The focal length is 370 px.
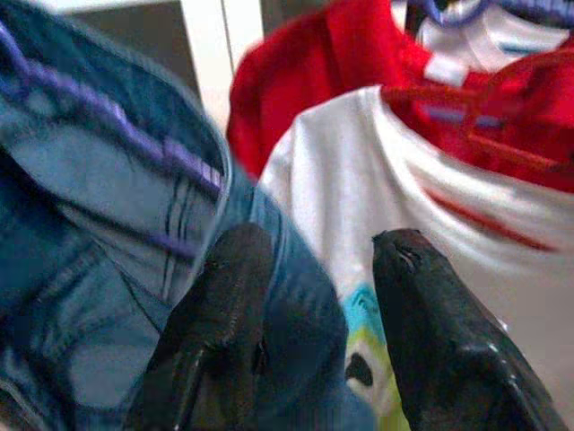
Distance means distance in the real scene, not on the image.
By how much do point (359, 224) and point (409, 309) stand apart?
226 millimetres

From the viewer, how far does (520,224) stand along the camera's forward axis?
23.0 cm

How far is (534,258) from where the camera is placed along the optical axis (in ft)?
0.76

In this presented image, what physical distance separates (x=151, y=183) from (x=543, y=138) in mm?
233

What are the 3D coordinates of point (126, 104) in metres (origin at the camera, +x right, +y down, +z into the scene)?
(-0.063, -0.044, 0.142)

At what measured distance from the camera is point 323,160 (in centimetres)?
28.9

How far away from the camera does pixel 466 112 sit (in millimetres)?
240

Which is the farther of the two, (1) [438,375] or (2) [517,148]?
(2) [517,148]

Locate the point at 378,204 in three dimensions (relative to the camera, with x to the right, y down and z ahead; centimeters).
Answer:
(6.9, -1.0, 28.4)

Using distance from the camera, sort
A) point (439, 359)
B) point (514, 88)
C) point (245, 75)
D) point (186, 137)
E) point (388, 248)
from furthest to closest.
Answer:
point (245, 75) → point (514, 88) → point (186, 137) → point (388, 248) → point (439, 359)

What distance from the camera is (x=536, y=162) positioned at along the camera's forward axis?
0.22 metres

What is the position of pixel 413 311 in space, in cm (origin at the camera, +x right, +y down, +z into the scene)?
(2.4, 1.8, 7.2)

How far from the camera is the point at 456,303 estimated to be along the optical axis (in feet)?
0.22

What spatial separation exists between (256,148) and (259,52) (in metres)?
0.09

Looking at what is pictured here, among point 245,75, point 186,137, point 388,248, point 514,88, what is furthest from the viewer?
point 245,75

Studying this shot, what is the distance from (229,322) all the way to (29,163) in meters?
0.15

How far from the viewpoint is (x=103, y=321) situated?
0.675 ft

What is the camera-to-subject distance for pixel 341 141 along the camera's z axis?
0.28 m

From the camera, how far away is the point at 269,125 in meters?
0.33

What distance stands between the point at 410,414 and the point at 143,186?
0.442ft

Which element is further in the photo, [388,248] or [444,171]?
[444,171]

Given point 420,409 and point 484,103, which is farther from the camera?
point 484,103
